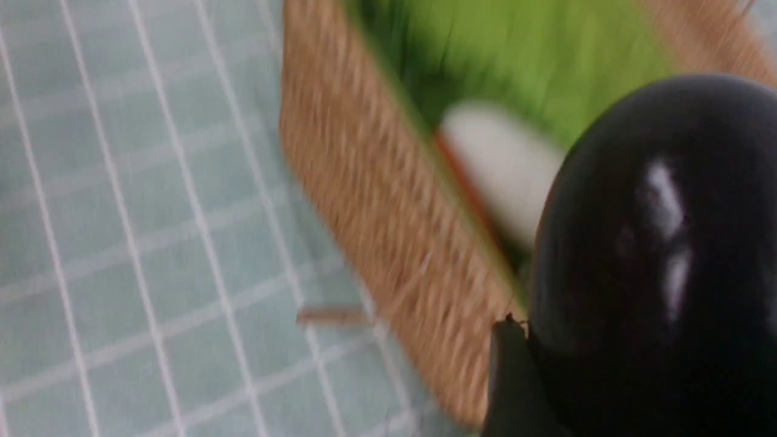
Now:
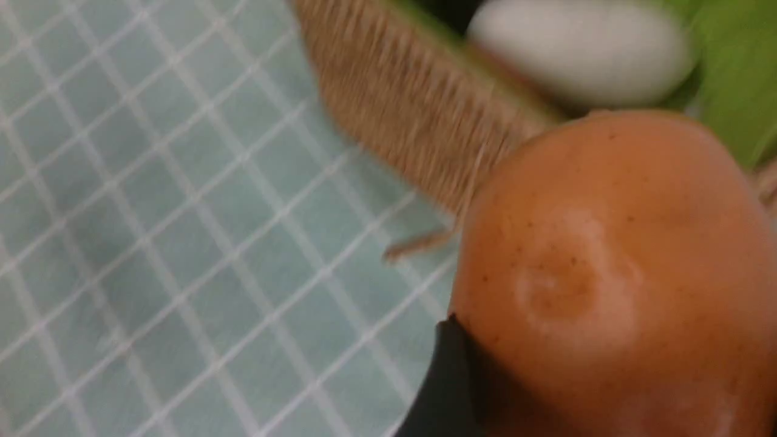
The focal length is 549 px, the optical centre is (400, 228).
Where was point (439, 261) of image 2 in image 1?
[344, 337]
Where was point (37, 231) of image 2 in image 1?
out of view
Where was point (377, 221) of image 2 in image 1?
[297, 272]
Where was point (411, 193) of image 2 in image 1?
[339, 257]
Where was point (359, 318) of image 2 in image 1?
[247, 369]
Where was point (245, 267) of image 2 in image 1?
[144, 270]
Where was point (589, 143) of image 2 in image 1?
moved
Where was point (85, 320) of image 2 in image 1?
out of view
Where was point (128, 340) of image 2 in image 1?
out of view
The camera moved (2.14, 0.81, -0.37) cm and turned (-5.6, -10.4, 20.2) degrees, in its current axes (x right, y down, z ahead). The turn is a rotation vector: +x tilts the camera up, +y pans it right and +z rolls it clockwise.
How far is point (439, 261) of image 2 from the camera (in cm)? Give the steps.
Match in image 1: (344, 337)
Lens distortion: small
Without the rotation = (344, 337) rotated by (5.6, 10.4, -20.2) degrees = (473, 278)
Disparity in x = 473 - 439 = 34 px
Pixels from centre = 473 - 400 = 73 px
Depth = (focal length · move right - pixels from centre · move ahead) / disparity = (549 · 2.14 - 73 · (-0.37)) / 34 = (1174.86 - (-27.01)) / 34 = 1201.87 / 34 = 35.3 cm
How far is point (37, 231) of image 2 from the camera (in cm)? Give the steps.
Match in image 1: out of view, so can't triangulate
Depth ≈ 39.2 cm
